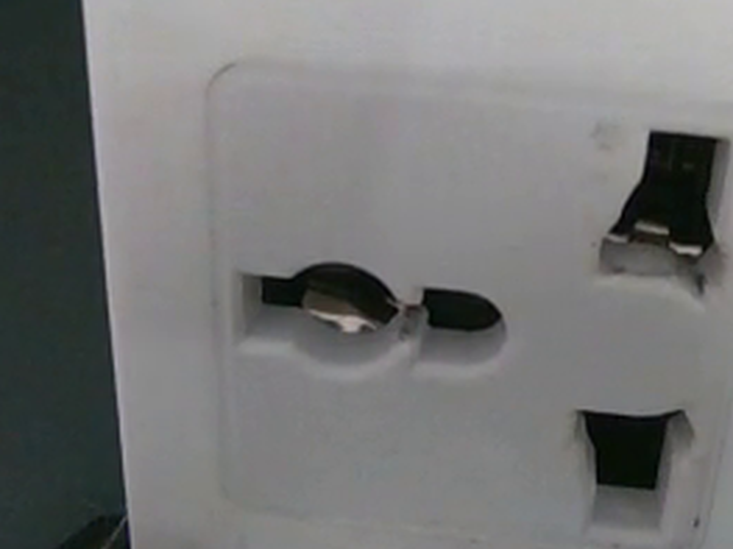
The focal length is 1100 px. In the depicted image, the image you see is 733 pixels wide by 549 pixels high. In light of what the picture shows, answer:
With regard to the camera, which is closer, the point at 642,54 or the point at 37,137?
the point at 642,54

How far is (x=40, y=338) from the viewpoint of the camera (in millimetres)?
154

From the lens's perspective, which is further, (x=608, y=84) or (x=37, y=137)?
(x=37, y=137)

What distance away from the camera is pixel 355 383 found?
7.9cm

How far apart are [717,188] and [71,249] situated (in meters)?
0.096

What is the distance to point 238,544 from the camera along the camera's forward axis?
8.8cm

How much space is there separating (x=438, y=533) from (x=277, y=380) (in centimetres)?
1.7

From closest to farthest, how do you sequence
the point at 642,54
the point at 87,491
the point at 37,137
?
the point at 642,54 < the point at 37,137 < the point at 87,491

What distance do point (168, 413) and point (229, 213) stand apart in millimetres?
18

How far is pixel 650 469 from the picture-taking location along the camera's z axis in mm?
82

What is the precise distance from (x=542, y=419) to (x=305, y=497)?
0.019 m

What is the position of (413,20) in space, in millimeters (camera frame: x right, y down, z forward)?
(3, -15, 65)

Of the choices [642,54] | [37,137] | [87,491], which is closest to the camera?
[642,54]

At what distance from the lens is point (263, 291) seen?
0.080 m

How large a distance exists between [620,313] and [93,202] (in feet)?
0.275

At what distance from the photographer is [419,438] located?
0.080 m

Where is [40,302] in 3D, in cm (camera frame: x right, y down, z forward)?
(-4.3, 0.3, 15.0)

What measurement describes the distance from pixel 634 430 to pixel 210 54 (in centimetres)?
4.0

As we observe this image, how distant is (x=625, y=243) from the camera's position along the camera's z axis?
73 millimetres

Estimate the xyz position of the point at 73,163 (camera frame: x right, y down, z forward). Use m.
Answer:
(-0.036, -0.014, 0.136)

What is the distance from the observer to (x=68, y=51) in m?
0.129

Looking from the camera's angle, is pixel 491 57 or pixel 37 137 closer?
pixel 491 57

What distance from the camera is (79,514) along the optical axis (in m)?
0.168
